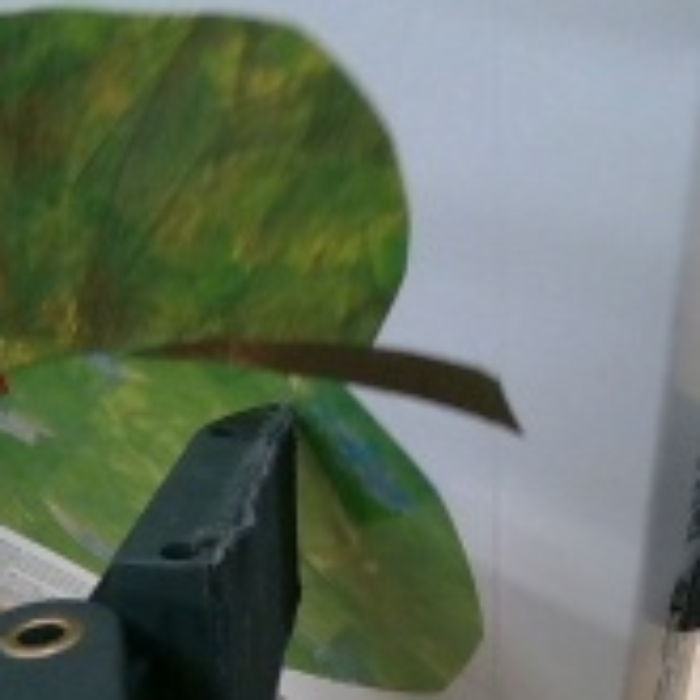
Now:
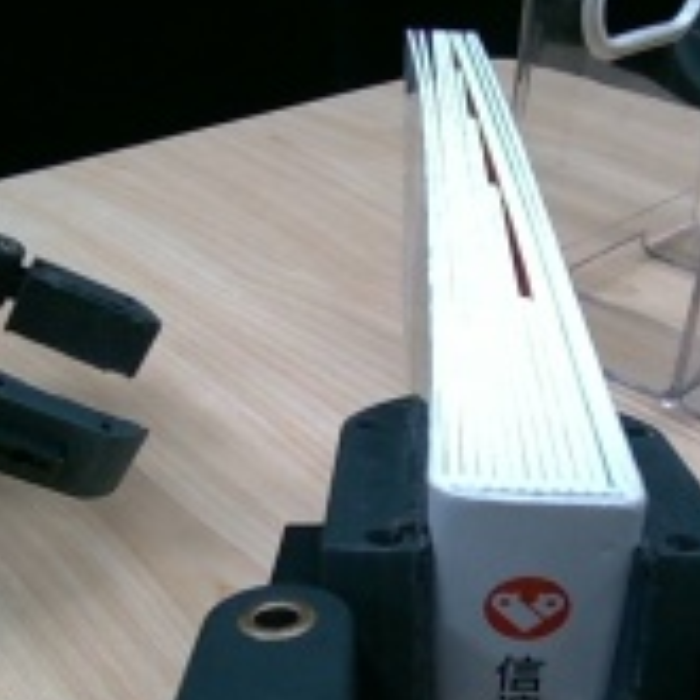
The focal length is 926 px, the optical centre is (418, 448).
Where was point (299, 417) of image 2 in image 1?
hidden
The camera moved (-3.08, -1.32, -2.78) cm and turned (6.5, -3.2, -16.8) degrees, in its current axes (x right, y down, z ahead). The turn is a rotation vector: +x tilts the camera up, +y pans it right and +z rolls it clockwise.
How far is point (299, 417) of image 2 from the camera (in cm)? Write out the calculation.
In image 1: hidden, so can't triangulate
Depth by eye ≈ 30.4 cm
